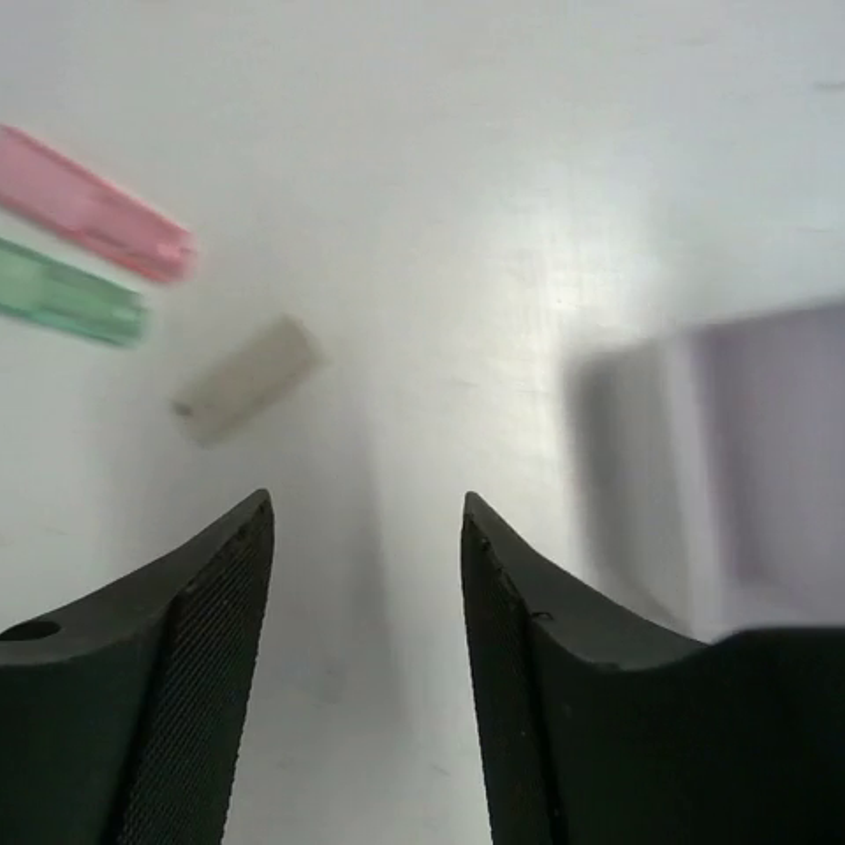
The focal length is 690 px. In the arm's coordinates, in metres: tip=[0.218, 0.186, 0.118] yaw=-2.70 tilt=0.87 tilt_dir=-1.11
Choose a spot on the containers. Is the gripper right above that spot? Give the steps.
Containers: pixel (817, 458)
Going straight down, the gripper lands at: (384, 473)
Gap right in the picture ≈ 0.154 m
Gap up in the picture ≈ 0.008 m
Picture right, in the arm's axes = (cos(yaw), sin(yaw)) = (cos(-2.70), sin(-2.70)) = (-0.904, -0.427)
Picture up, in the arm's axes = (-sin(yaw), cos(yaw)) = (0.427, -0.904)
Move = gap right * picture right + gap up * picture up = 0.154 * (-0.904, -0.427) + 0.008 * (0.427, -0.904) = (-0.136, -0.073) m
Target = tip + move = (0.218, 0.186) + (-0.136, -0.073) = (0.082, 0.113) m
Distance to move = sqrt((-0.136)^2 + (-0.073)^2) = 0.154 m
Lined up (within 0.02 m)? 0.154 >= 0.02, so no
